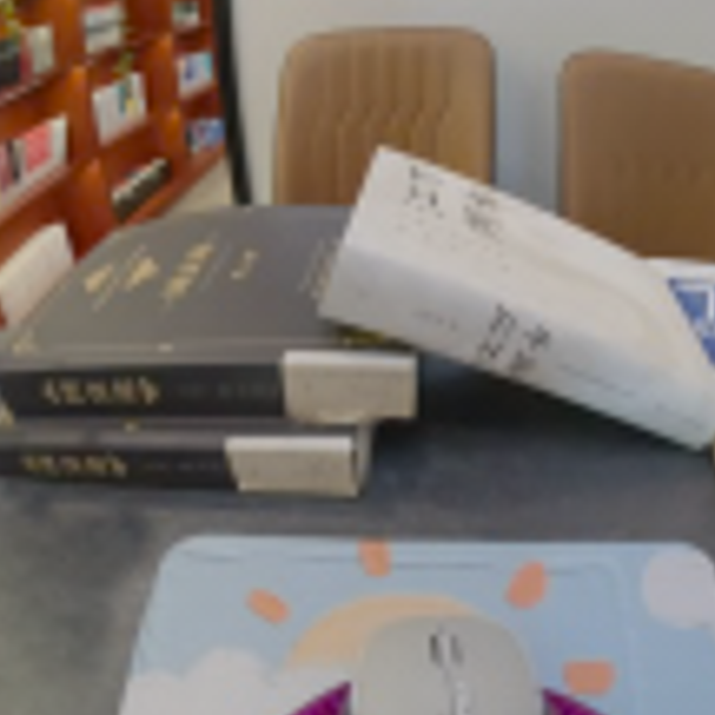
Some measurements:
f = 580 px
(1) Kindly provide the distance between point (413, 479) and point (671, 115).
A) 115.1 centimeters
B) 53.7 centimeters
C) 78.6 centimeters
Solution: C
(2) How far is point (446, 135) from where the picture was taken?
A) 43.9 centimeters
B) 67.7 centimeters
C) 28.5 centimeters
D) 104.3 centimeters
Solution: D
(3) Which one is farther, camera-wise: point (413, 479) or point (446, 374)?
A) point (446, 374)
B) point (413, 479)
Solution: A
